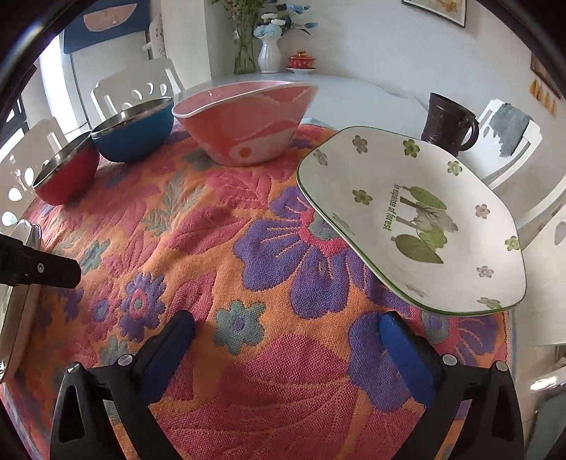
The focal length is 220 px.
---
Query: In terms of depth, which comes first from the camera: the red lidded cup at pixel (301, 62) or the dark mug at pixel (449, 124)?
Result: dark mug
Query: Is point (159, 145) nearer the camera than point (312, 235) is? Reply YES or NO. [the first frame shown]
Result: NO
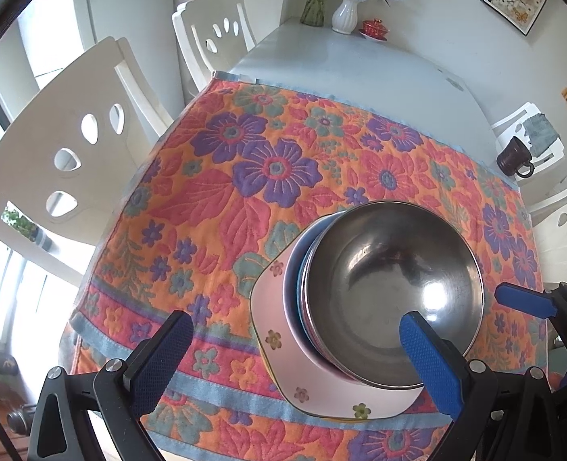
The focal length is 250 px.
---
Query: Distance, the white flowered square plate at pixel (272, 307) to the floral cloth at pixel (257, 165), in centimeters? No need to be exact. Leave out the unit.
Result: 19
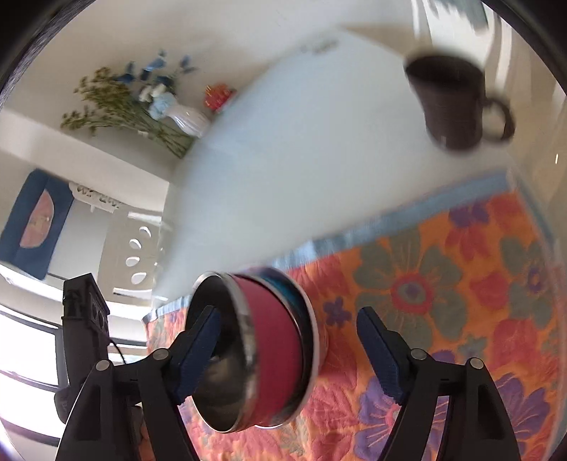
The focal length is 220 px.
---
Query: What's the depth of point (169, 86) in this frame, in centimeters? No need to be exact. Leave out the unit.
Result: 53
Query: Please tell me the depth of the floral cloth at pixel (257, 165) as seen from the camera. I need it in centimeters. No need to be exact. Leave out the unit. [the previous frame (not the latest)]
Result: 32
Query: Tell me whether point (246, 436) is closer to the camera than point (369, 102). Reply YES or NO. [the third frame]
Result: YES
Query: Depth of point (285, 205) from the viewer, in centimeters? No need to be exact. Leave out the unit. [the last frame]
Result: 29
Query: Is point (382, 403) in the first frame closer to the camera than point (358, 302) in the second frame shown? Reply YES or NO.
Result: YES
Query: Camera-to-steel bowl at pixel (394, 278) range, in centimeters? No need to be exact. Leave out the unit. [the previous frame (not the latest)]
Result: 16
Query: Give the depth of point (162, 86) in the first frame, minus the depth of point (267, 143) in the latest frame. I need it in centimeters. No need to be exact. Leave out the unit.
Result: 16
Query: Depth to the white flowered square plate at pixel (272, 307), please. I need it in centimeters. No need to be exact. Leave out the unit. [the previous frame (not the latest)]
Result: 19
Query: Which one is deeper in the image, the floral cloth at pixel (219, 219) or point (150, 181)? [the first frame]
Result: point (150, 181)
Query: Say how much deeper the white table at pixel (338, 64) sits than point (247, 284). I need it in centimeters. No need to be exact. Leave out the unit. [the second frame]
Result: 28
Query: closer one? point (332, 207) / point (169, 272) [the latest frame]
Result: point (332, 207)
